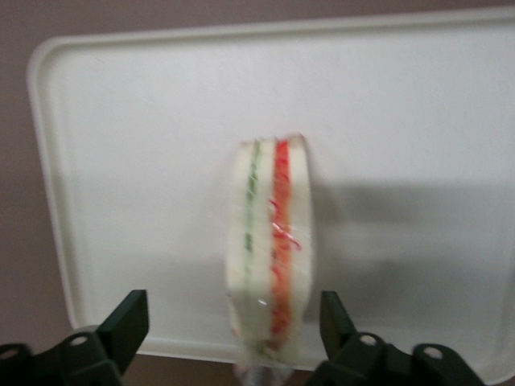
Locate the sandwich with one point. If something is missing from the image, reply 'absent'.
<272, 257>
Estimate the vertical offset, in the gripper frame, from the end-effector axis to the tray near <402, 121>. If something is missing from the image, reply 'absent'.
Estimate: 9.5 cm up.
